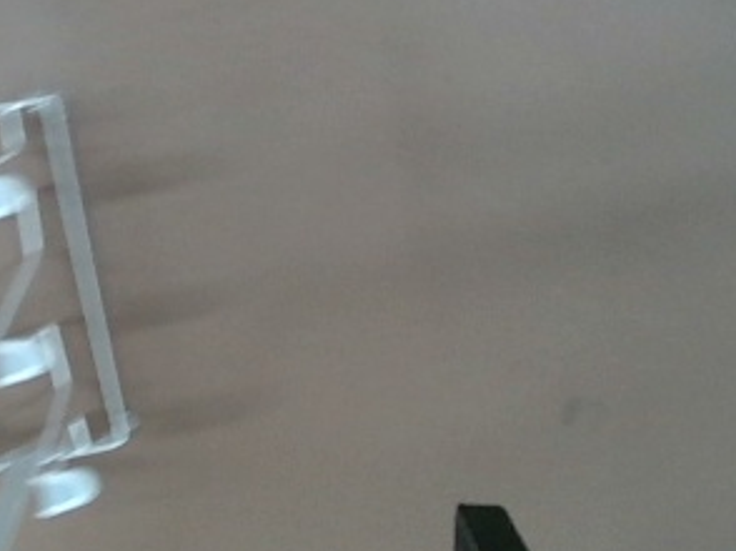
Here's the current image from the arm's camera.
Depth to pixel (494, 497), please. 0.691 m.
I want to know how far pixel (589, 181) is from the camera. 0.657 m.
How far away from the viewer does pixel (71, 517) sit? 0.638 m.
